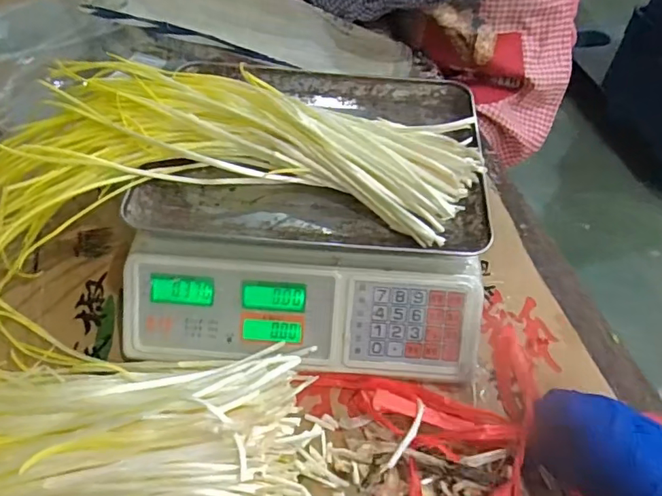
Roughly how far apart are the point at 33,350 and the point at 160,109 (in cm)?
26.4

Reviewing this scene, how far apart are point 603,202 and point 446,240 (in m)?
1.506

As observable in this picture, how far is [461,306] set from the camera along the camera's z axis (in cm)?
46.2

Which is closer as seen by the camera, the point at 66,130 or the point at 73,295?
the point at 66,130

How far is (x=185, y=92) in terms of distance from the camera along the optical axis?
1.547ft

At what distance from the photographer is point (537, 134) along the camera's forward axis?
84.6 centimetres

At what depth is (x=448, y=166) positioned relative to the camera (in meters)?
0.439

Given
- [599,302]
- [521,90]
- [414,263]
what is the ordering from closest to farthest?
1. [414,263]
2. [521,90]
3. [599,302]

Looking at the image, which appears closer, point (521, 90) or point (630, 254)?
point (521, 90)

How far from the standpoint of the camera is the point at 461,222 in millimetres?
469

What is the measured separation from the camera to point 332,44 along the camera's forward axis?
84.1 centimetres

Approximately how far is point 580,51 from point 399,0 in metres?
1.709

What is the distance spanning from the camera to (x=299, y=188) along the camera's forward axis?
1.591 feet

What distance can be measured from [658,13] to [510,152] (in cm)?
129.7

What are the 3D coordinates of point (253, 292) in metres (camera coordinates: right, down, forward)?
(-0.071, 0.041, 0.470)

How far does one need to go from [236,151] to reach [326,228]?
113 mm

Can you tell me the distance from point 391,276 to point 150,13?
2.296ft

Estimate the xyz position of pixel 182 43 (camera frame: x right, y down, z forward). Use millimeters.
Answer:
(-244, -335, 833)

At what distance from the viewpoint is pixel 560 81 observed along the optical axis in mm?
814

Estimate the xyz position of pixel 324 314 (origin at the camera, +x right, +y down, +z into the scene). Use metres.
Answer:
(-0.006, 0.061, 0.469)

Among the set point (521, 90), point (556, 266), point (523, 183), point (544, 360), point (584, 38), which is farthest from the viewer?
point (584, 38)

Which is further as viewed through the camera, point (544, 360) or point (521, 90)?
point (521, 90)

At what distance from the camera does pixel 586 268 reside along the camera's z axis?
168.1 cm
